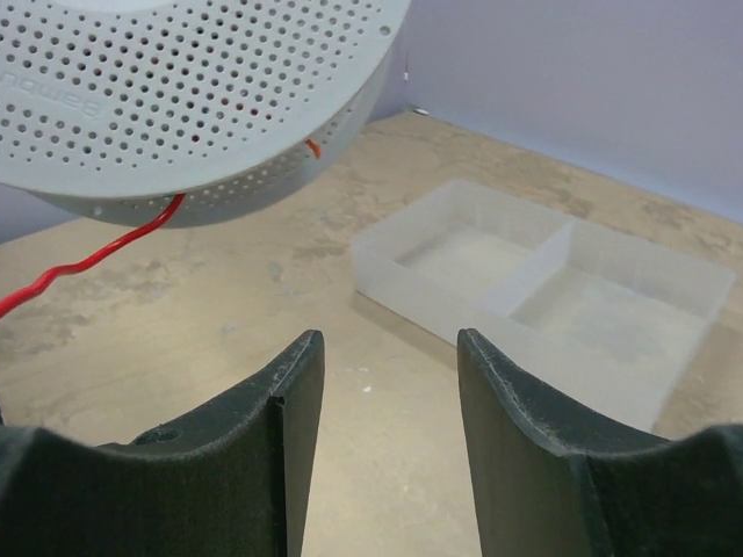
Q: how far is the grey perforated double-disc spool at (109, 103) away from the gripper tips
(in cm) Just the number.
A: 10.7
